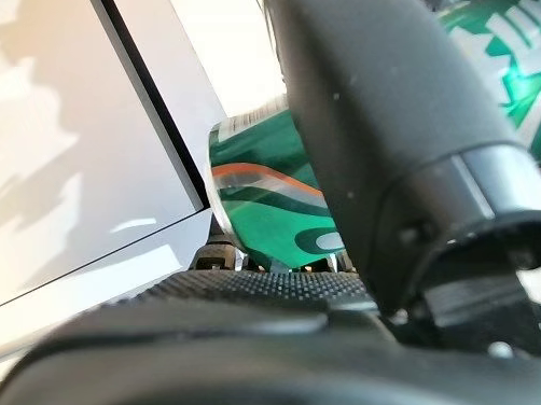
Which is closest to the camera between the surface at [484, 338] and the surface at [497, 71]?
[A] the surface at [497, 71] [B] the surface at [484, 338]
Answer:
B
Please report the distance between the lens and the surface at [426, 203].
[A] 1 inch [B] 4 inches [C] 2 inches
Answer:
C
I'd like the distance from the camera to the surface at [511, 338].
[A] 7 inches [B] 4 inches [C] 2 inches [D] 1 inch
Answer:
C
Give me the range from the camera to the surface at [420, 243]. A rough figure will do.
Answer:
2 inches.
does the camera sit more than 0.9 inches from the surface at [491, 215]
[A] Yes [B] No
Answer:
A
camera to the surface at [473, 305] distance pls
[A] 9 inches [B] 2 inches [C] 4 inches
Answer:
B
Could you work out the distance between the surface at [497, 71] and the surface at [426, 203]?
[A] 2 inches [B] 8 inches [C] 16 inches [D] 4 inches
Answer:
A
